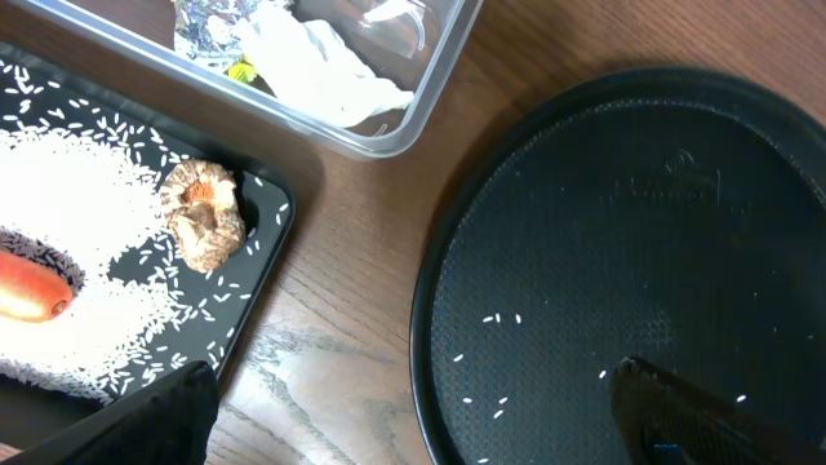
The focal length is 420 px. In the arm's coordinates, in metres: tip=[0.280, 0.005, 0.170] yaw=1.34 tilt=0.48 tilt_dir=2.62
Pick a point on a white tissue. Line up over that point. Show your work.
White tissue: at (323, 83)
Spot straight below the gripper: (374, 286)
Offset right in the picture ≈ -0.033 m
Offset up in the picture ≈ 0.122 m
Picture right, in the arm's axes = (cos(yaw), sin(yaw)) = (cos(1.34), sin(1.34)) = (0.229, 0.973)
Picture up, in the arm's axes = (-sin(yaw), cos(yaw)) = (-0.973, 0.229)
Move = offset right * picture right + offset up * picture up = -0.033 * (0.229, 0.973) + 0.122 * (-0.973, 0.229) = (-0.126, -0.004) m
Target = tip + move = (0.280, 0.005) + (-0.126, -0.004) = (0.154, 0.001) m
Distance to move = sqrt((-0.126)^2 + (-0.004)^2) = 0.126 m
Already lined up (within 0.02 m)? 0.126 >= 0.02, so no
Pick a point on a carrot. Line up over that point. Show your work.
Carrot: at (35, 292)
Spot straight below the gripper: (374, 286)
Offset right in the picture ≈ -0.187 m
Offset up in the picture ≈ 0.000 m
Picture right, in the arm's axes = (cos(yaw), sin(yaw)) = (cos(1.34), sin(1.34)) = (0.229, 0.973)
Picture up, in the arm's axes = (-sin(yaw), cos(yaw)) = (-0.973, 0.229)
Move = offset right * picture right + offset up * picture up = -0.187 * (0.229, 0.973) + 0.000 * (-0.973, 0.229) = (-0.043, -0.182) m
Target = tip + move = (0.280, 0.005) + (-0.043, -0.182) = (0.237, -0.177) m
Distance to move = sqrt((-0.043)^2 + (-0.182)^2) = 0.187 m
Already lined up (within 0.02 m)? 0.187 >= 0.02, so no
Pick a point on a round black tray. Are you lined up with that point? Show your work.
Round black tray: at (629, 238)
Spot straight below the gripper: (374, 286)
Offset right in the picture ≈ 0.175 m
Offset up in the picture ≈ 0.032 m
Picture right, in the arm's axes = (cos(yaw), sin(yaw)) = (cos(1.34), sin(1.34)) = (0.229, 0.973)
Picture up, in the arm's axes = (-sin(yaw), cos(yaw)) = (-0.973, 0.229)
Move = offset right * picture right + offset up * picture up = 0.175 * (0.229, 0.973) + 0.032 * (-0.973, 0.229) = (0.009, 0.178) m
Target = tip + move = (0.280, 0.005) + (0.009, 0.178) = (0.289, 0.183) m
Distance to move = sqrt(0.009^2 + 0.178^2) = 0.178 m
Lined up (within 0.02 m)? 0.178 >= 0.02, so no
